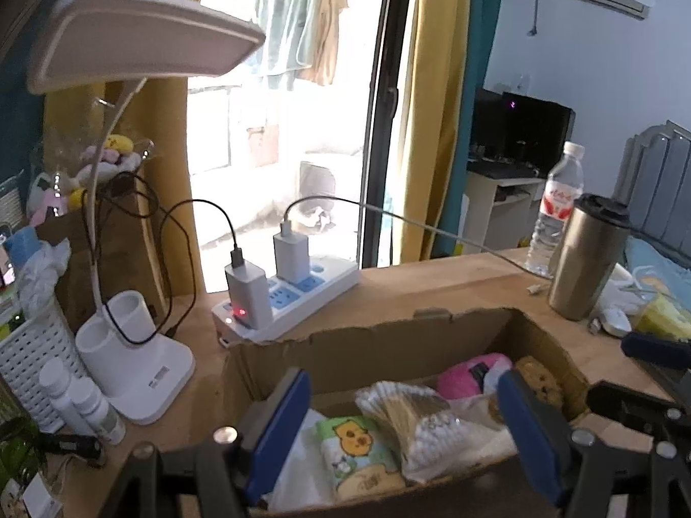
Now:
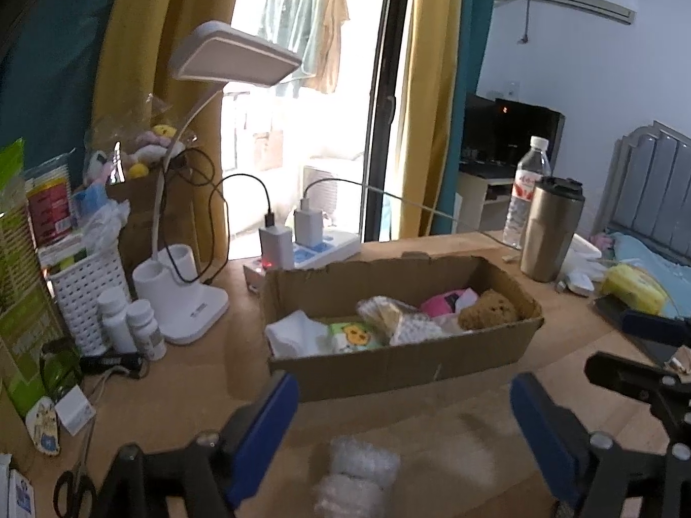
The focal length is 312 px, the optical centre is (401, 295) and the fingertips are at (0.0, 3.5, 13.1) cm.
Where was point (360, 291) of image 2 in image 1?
[358, 361]
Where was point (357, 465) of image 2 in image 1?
out of view
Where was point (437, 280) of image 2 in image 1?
[459, 343]
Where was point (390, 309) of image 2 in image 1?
[401, 408]
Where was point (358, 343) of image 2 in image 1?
[357, 452]
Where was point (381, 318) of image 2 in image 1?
[387, 417]
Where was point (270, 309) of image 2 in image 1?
[239, 390]
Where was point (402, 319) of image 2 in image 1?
[418, 430]
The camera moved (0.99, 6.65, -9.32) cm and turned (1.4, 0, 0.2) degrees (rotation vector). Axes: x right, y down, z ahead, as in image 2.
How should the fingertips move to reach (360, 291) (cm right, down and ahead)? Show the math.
Match in image 1: (358, 361)
Lens distortion: small
Corrected for the turn = (358, 361) rotated by (-1.4, 0, -0.2) degrees = (358, 369)
Shift in y = 369 - 291 = 78 px
Pixels from centre = 369 - 295 = 74 px
Depth = (focal length × move down - pixels from centre × move ahead) / shift = (312 × 6.65 - 74 × (-9.32)) / 78 = (2074.8 - (-689.68)) / 78 = 2764.48 / 78 = 35.4 cm
Right of the camera = (x - centre x) × depth / focal length = (360 - 401) × 35.4 / 312 = -4.7 cm
Down from the camera = (y - centre y) × depth / focal length = (291 - 295) × 35.4 / 312 = -0.5 cm
Offset = (right, down, depth) - fingertips = (-4.7, -0.5, 35.4) - (0.0, 3.5, 13.1) = (-4.7, -4.0, 22.3) cm
Is that point where the fingertips would close? no
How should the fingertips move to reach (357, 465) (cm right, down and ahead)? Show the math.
Match in image 1: out of view, so can't triangulate
Depth by eye ≈ 18.1 cm
Right of the camera ≈ -2.9 cm
Down from the camera ≈ 11.1 cm
Offset = (right, down, depth) - fingertips = (-2.9, 11.1, 18.1) - (0.0, 3.5, 13.1) = (-2.9, 7.6, 5.0) cm
Is that point where the fingertips would close? no
